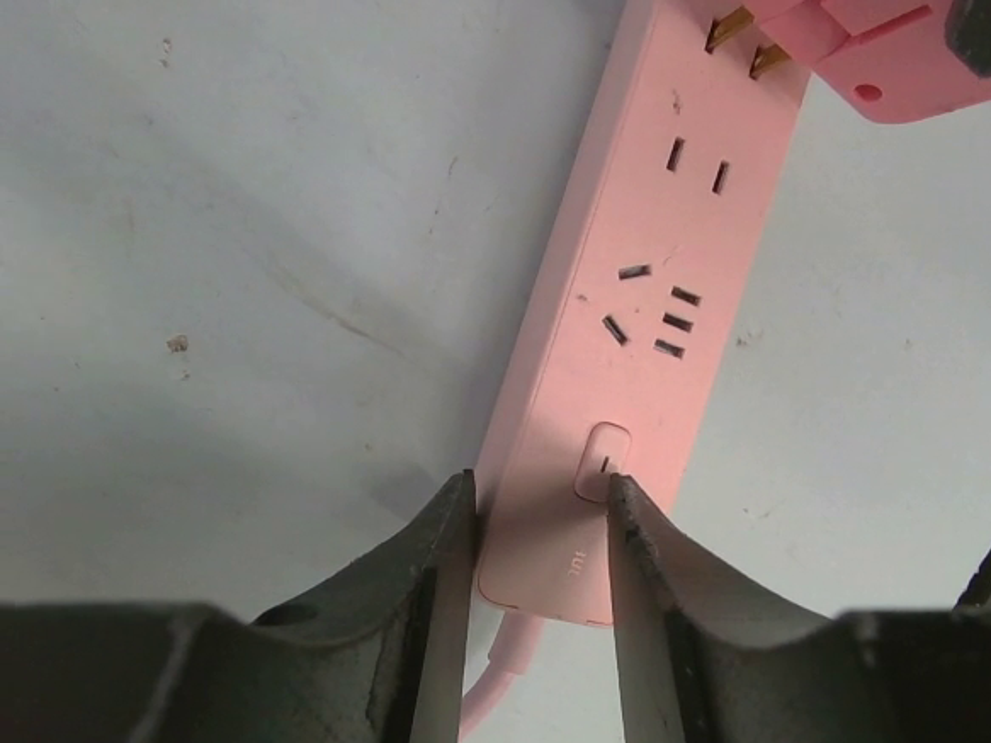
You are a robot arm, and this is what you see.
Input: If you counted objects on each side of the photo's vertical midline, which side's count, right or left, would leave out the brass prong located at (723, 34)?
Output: left
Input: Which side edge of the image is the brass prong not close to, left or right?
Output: left
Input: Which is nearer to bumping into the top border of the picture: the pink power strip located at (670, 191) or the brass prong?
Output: the brass prong
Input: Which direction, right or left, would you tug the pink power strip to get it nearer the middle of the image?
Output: left
